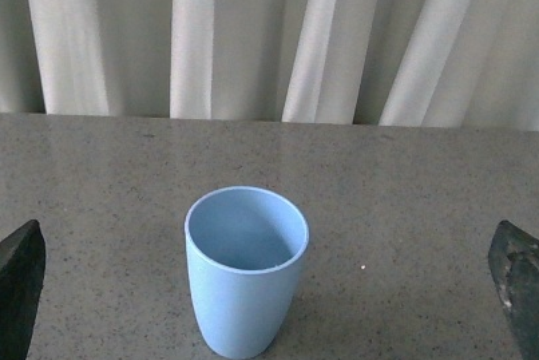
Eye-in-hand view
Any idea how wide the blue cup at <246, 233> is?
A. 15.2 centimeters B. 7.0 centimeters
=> B.
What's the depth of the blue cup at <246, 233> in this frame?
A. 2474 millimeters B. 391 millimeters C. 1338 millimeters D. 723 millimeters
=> B.
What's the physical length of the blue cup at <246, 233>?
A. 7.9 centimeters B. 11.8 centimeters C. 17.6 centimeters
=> B.
